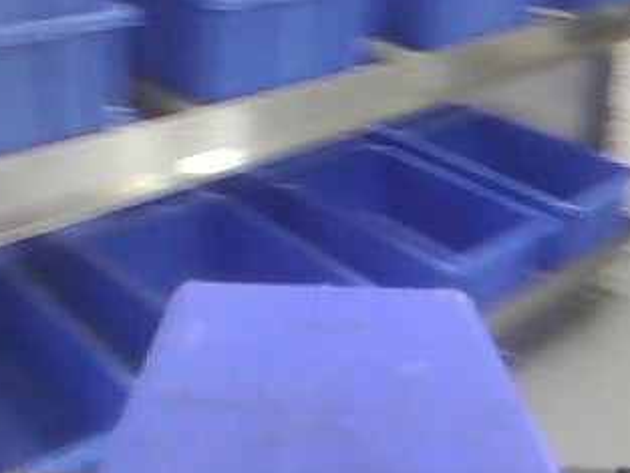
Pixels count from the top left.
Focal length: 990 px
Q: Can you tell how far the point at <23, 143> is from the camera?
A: 1145 mm
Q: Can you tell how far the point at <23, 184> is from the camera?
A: 1152 mm
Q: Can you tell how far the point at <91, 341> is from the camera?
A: 1506 mm
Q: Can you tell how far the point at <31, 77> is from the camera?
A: 1116 mm
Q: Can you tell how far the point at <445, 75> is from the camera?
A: 1658 mm
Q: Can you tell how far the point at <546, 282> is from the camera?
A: 2009 mm
